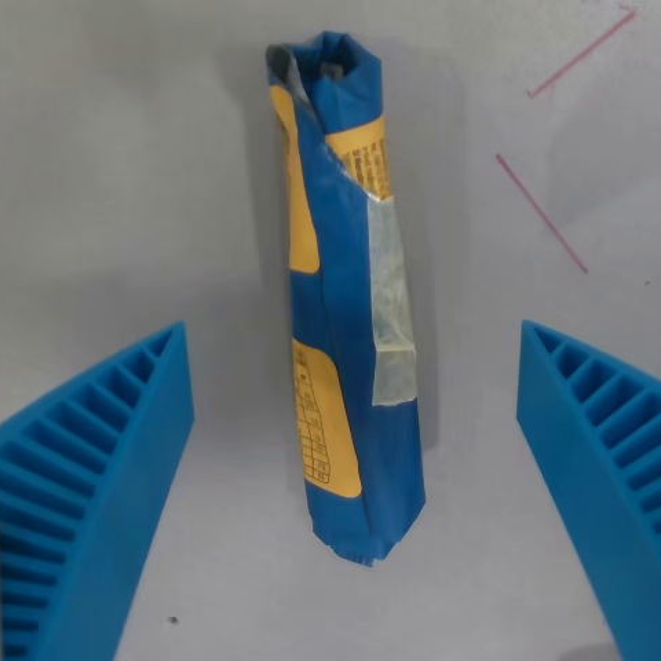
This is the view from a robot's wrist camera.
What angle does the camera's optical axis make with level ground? 67°
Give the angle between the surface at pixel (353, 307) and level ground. 11°
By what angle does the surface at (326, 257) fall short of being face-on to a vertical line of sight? 32°
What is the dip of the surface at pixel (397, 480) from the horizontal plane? 28°
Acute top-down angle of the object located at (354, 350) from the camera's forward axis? 8°
